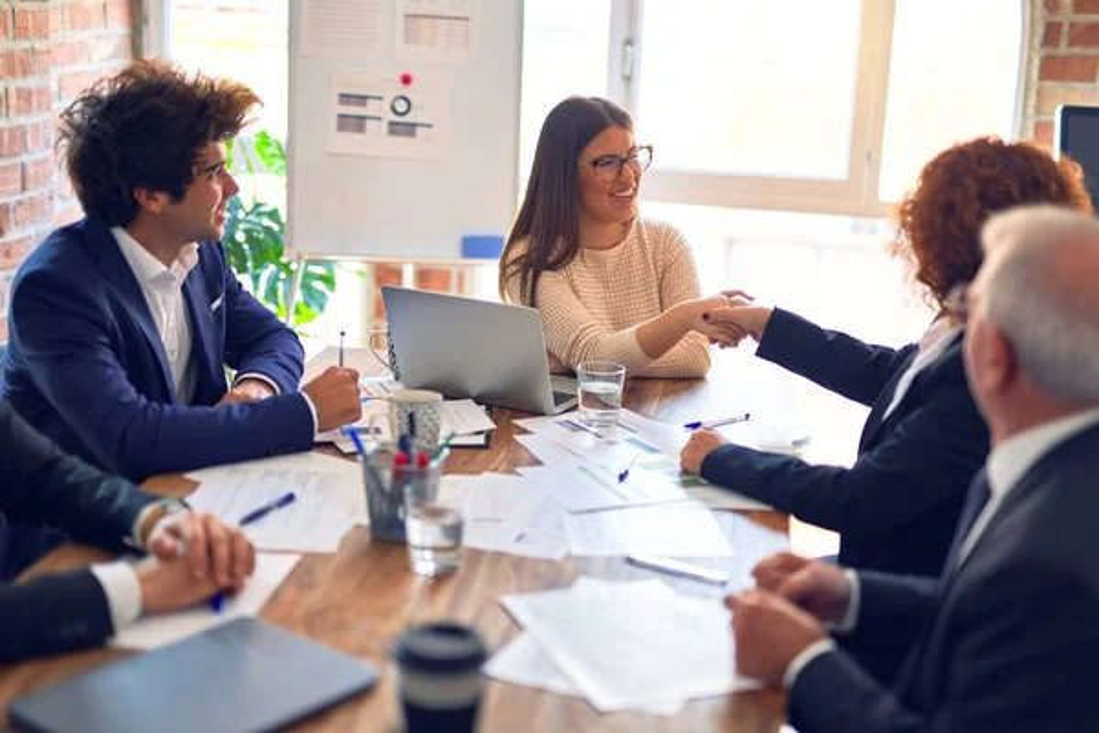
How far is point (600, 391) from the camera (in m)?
2.10
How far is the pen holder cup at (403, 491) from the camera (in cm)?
152.9
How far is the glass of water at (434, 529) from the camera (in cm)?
146.7
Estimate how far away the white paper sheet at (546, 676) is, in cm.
124.3
